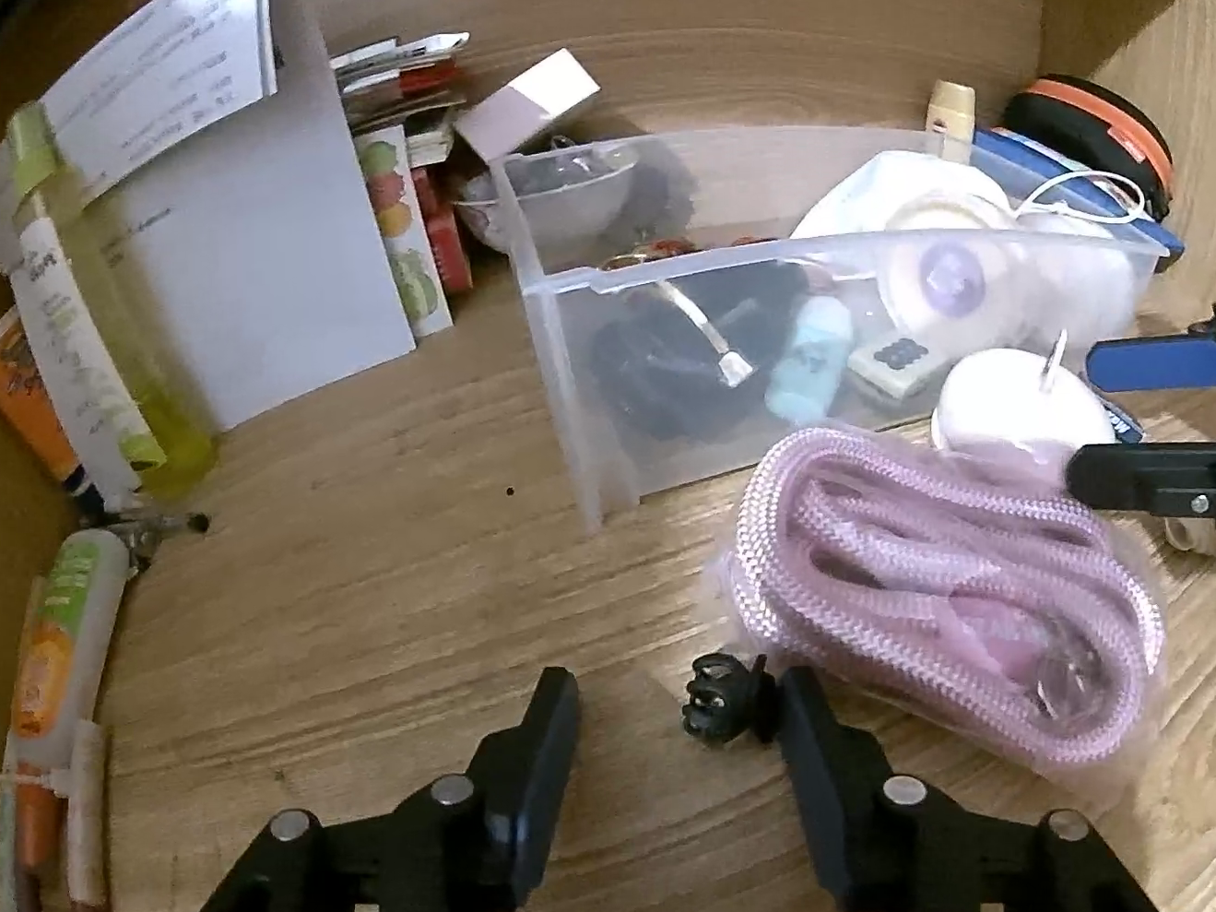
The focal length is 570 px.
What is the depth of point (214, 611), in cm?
15.2
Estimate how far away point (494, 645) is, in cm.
14.2
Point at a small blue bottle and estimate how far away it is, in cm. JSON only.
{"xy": [809, 359], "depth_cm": 14.6}
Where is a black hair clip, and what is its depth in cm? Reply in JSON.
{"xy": [722, 704], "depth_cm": 11.6}
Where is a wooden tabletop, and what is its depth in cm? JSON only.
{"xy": [358, 608], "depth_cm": 15.1}
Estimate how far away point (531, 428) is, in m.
0.196
